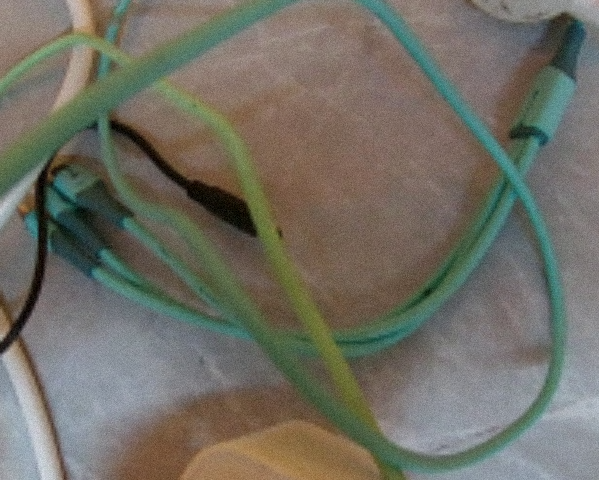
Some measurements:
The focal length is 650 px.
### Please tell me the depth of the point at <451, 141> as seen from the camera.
17.7 cm.

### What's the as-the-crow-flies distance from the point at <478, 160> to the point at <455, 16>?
4.6 cm.

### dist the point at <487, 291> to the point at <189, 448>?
9.2 cm.

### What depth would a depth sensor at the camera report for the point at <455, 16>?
18.4 cm.

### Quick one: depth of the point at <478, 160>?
17.5 cm.

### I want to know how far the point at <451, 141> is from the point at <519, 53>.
3.6 cm.

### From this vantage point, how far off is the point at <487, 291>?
16.8 cm.

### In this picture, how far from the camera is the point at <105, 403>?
18.0 cm.

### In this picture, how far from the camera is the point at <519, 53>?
17.8 cm.

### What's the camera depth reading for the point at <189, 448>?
17.3 cm.

